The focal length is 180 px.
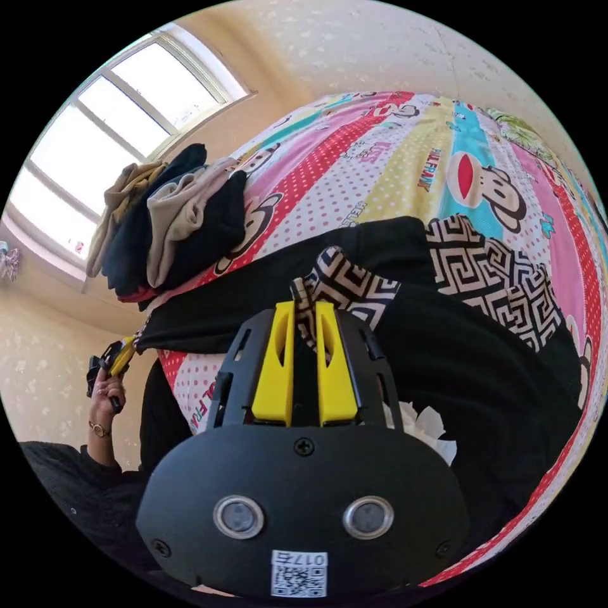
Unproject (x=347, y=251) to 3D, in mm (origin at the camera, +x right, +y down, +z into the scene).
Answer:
(63, -83, 238)

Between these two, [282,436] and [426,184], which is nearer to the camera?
[282,436]

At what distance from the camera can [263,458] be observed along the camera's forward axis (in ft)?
0.133

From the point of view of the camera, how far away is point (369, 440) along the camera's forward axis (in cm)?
4.5

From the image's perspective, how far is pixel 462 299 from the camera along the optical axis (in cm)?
16.4

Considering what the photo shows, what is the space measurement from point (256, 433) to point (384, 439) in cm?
4.1

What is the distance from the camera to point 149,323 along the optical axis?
39.4 centimetres

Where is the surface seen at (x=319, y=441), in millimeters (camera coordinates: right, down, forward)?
(5, 40, 45)

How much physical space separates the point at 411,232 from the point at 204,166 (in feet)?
2.001

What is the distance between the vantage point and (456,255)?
17.6 cm

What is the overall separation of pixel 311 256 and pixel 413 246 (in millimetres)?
148

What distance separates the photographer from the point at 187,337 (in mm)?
301

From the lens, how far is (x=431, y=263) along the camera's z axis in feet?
0.614

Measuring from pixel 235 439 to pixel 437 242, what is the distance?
10.97 inches

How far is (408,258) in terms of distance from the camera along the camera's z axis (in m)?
0.198

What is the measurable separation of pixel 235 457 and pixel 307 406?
17.4 centimetres

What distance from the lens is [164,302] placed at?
0.441 m

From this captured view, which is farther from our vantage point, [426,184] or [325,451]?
[426,184]

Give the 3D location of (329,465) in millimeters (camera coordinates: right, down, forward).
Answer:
(8, 45, 39)
